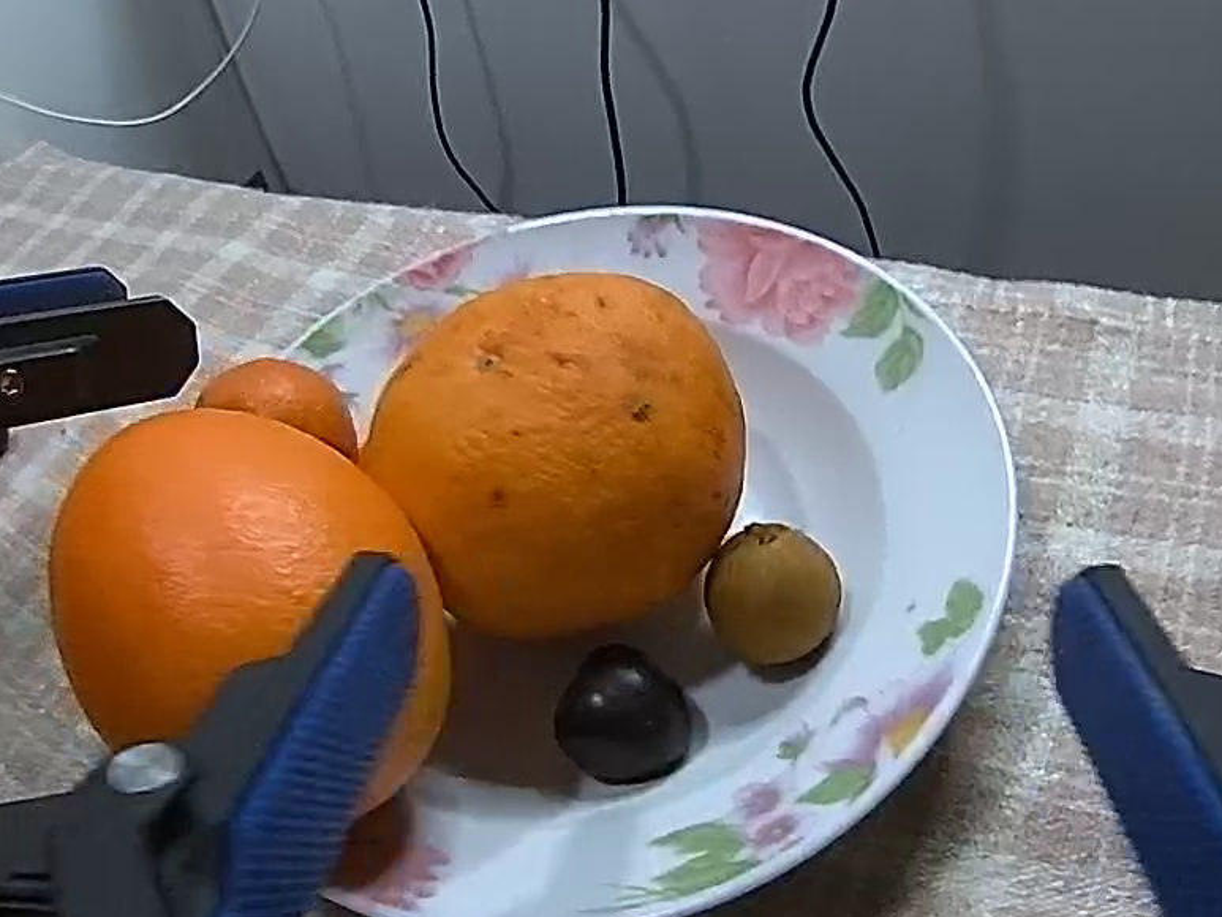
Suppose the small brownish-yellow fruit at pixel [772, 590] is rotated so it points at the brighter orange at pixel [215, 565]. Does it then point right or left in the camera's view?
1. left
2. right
1
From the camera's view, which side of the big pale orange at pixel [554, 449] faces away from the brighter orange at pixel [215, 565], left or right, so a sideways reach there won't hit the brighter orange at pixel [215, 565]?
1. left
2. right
2
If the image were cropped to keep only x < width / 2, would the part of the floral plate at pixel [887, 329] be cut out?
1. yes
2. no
1
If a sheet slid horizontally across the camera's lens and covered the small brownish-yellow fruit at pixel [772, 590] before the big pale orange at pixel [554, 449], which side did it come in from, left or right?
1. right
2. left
1
